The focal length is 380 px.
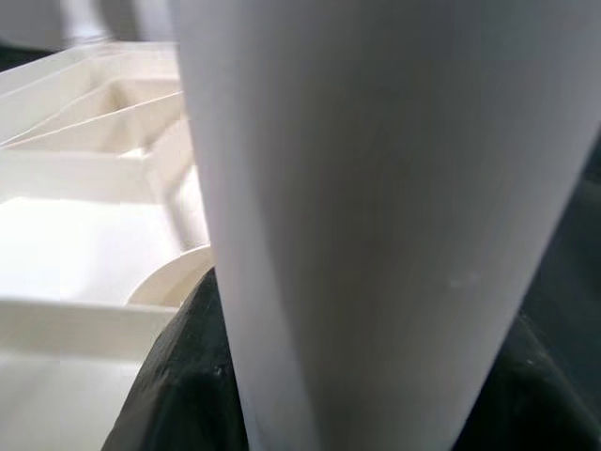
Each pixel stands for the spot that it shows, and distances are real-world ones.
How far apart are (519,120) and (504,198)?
1.1cm

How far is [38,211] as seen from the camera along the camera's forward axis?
0.250 m

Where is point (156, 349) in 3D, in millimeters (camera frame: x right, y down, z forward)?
(-24, 21, 63)

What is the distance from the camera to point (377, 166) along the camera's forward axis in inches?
1.90

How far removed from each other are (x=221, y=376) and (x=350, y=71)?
1.82 inches

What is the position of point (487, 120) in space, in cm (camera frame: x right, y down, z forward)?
(2.3, -1.2, 4.7)

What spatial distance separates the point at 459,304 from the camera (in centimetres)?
5.7

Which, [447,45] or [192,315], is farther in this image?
[192,315]

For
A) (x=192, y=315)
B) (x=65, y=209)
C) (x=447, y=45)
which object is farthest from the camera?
(x=65, y=209)

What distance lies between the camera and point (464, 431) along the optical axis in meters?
0.062

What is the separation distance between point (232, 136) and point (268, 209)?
11mm

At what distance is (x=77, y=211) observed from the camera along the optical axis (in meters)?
0.252

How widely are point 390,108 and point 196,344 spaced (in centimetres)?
4.5

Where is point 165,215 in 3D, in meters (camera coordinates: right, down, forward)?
(-0.088, -0.003, 0.250)

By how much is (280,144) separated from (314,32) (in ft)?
0.046

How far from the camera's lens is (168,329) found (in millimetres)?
66

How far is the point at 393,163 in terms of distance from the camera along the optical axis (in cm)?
4.8

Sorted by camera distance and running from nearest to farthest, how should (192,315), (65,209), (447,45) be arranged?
(447,45), (192,315), (65,209)

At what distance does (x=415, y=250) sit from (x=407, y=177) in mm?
11

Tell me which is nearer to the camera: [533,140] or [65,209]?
[533,140]

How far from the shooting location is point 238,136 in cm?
5.3

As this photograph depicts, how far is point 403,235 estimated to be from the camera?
51 millimetres
